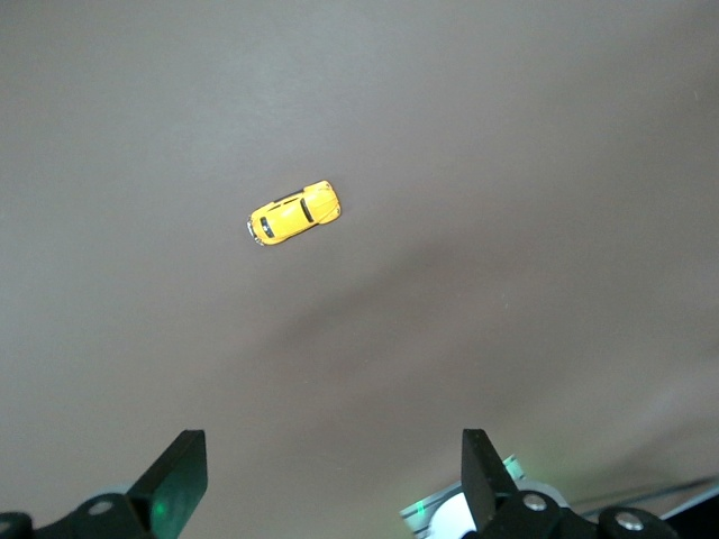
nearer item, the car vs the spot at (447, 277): the car
